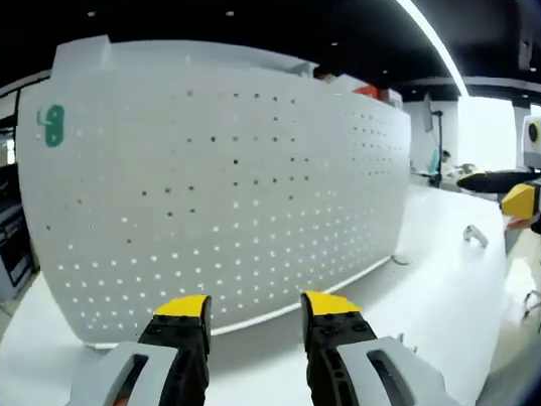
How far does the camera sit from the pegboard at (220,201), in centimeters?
Around 23.8 cm.
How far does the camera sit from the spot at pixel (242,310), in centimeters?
Around 29.3 cm.
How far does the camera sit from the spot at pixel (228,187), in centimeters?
Around 23.9 cm.
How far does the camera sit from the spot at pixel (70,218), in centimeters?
Around 15.3 cm.
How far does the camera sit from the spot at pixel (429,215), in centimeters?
Around 81.3 cm.
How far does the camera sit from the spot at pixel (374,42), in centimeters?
Around 229.5 cm.
